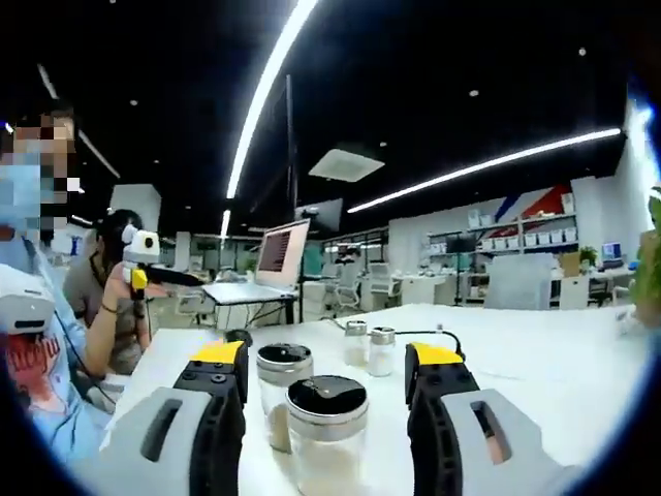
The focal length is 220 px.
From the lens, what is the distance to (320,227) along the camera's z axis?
206.3cm

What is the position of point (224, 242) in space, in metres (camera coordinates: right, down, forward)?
(-2.501, -0.124, 4.847)

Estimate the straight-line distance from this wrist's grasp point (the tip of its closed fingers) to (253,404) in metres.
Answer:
0.242

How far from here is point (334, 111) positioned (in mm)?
2173

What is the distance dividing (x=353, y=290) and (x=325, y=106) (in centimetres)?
245.3

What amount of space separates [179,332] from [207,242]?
4932 millimetres

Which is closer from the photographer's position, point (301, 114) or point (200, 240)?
point (301, 114)

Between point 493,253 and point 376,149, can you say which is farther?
point 493,253

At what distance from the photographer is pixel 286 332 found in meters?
0.638

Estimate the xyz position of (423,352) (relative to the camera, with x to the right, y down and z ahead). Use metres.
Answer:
(0.046, 0.051, 0.090)

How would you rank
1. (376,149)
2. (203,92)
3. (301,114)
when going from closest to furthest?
(203,92) < (301,114) < (376,149)

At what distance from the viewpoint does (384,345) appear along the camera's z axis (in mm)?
348

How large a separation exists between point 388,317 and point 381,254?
5024 mm

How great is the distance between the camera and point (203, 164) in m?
3.197

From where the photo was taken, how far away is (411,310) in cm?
94.4

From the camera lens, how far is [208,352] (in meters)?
0.078

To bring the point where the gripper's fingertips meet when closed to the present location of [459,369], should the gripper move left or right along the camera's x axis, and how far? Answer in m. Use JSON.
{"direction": "right", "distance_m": 0.045}

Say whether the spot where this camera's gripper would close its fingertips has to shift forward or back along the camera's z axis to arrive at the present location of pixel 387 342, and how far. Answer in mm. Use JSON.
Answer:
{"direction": "forward", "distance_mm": 221}

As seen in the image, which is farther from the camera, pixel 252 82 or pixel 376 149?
pixel 376 149

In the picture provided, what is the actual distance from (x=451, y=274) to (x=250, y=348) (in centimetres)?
423.1

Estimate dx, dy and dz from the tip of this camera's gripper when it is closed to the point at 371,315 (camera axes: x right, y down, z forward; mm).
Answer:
(168, 230, 741)

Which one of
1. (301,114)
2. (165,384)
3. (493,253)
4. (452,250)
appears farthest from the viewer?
(493,253)

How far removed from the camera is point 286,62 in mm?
1421

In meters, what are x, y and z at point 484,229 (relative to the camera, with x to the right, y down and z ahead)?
(3.634, -0.407, 4.106)

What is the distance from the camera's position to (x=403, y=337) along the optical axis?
1.859 ft

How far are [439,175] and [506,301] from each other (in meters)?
3.226

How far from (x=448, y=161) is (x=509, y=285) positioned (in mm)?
2966
